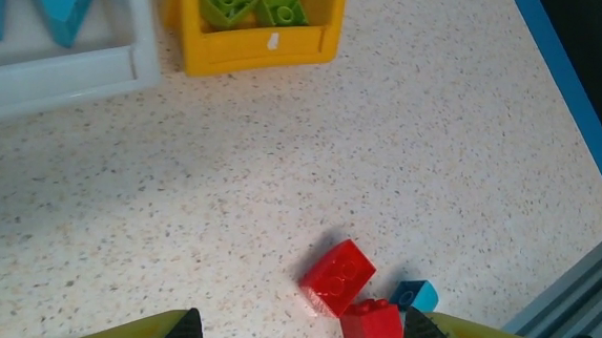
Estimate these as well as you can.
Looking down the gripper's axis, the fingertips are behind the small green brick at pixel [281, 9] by 28.1 cm.
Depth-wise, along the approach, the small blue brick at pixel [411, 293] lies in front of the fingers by 17.4 cm.
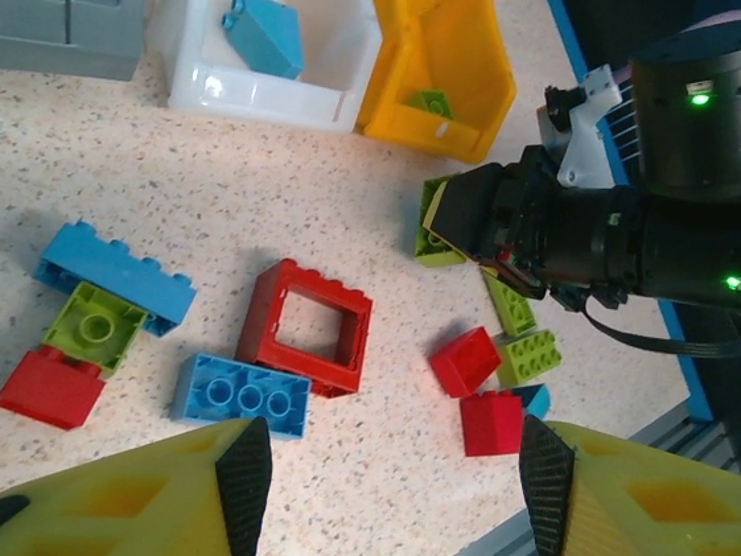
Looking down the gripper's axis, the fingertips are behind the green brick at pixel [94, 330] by 11.7 cm.
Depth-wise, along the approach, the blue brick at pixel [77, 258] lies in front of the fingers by 12.5 cm.
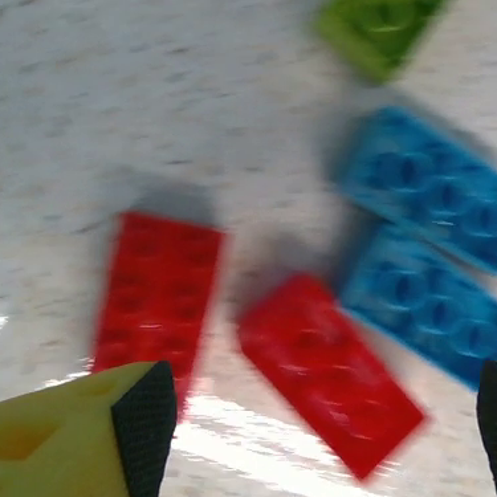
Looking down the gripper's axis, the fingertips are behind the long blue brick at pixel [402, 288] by 6.9 cm.
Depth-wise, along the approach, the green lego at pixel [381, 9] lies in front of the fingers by 10.2 cm.
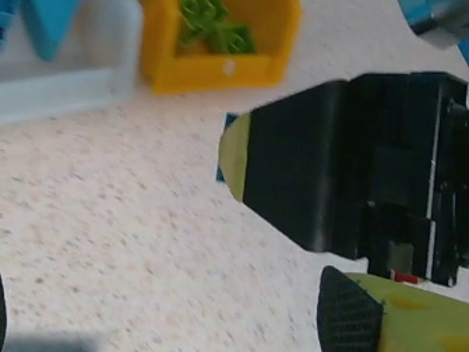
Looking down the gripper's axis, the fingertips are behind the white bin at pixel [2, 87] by 23.0 cm.
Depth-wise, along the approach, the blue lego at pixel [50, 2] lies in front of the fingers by 30.3 cm.
